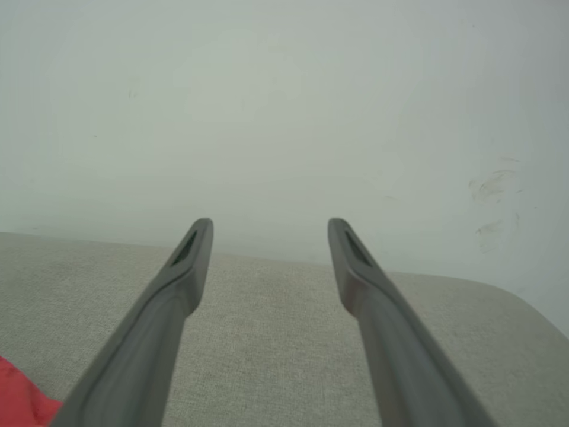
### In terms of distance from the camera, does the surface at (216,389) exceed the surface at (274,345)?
nope

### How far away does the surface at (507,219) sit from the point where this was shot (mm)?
609

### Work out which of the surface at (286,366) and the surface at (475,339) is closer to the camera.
surface at (286,366)

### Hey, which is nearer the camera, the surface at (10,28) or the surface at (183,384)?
surface at (183,384)

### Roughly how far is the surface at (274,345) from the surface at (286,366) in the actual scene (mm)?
28

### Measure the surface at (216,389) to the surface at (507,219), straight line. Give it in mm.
641

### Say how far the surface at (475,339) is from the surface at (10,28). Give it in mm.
999

